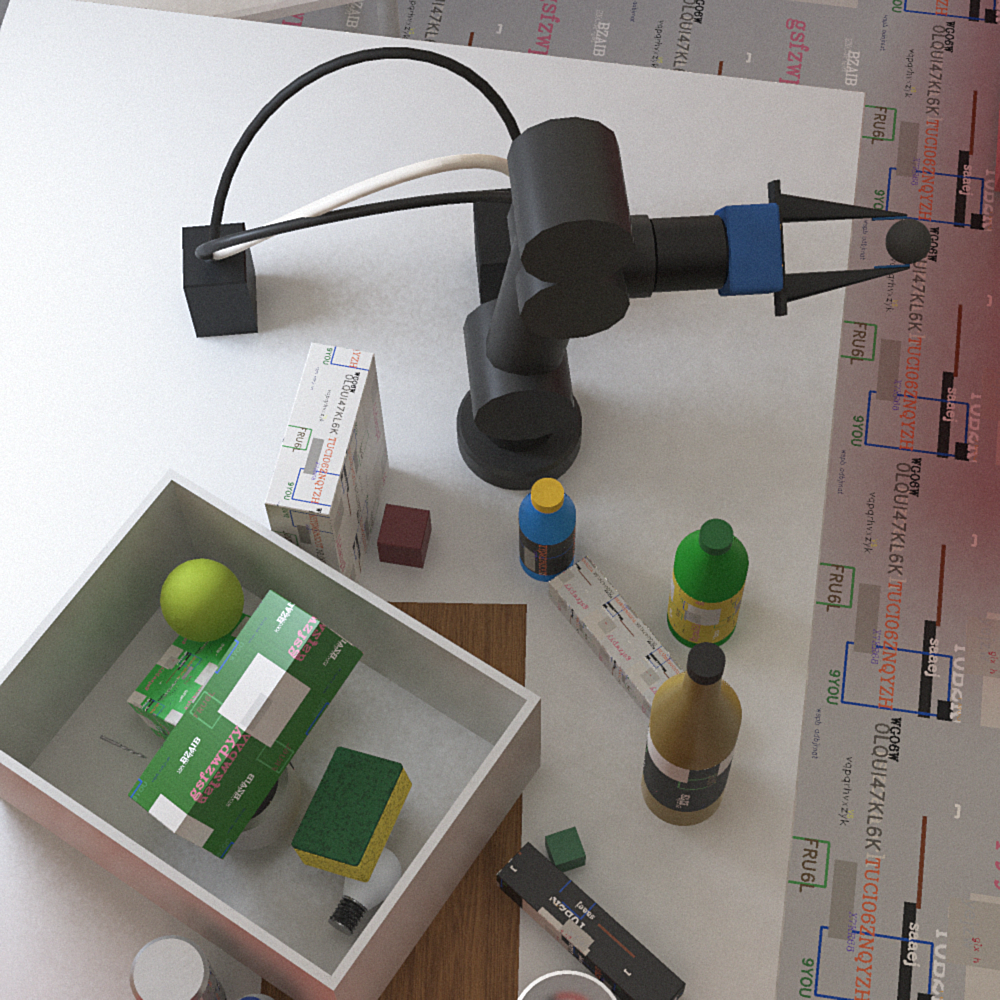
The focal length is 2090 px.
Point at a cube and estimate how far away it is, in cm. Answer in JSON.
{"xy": [565, 849], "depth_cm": 185.9}
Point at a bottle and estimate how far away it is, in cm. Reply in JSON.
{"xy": [546, 530], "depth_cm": 191.9}
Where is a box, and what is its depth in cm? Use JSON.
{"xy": [331, 460], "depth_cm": 182.6}
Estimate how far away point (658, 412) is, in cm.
209.3
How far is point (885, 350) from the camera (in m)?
2.979
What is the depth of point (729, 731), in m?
1.729
